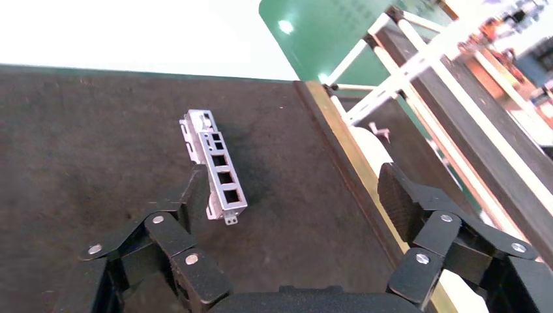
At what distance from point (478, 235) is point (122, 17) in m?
0.48

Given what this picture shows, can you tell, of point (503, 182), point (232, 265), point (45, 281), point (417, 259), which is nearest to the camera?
point (417, 259)

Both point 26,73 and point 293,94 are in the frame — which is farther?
point 293,94

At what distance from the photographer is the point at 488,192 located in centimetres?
83.4

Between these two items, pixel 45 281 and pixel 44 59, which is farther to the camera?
pixel 44 59

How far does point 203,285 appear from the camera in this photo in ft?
0.26

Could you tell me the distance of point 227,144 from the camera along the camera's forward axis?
0.35 m

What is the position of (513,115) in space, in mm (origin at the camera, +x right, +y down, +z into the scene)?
(1180, -221, 1403)

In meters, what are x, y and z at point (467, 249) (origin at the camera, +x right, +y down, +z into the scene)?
(0.067, 0.031, 0.099)

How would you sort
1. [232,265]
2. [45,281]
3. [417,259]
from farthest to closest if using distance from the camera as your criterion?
[232,265]
[45,281]
[417,259]

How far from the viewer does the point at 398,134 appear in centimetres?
148.5

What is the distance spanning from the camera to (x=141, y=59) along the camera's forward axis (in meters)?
0.39

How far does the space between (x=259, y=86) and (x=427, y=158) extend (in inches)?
53.48

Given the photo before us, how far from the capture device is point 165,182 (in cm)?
28.5

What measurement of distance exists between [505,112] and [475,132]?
66.6cm

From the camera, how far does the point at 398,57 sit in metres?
1.05

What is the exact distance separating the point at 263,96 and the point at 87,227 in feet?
0.94

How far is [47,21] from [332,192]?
1.357 feet

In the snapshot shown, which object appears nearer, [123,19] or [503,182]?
[123,19]

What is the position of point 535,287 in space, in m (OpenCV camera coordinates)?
(0.072, 0.036, 0.078)

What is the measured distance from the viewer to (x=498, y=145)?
2.897 ft

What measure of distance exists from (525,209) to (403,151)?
65.6cm

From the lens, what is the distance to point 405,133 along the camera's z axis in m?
1.52
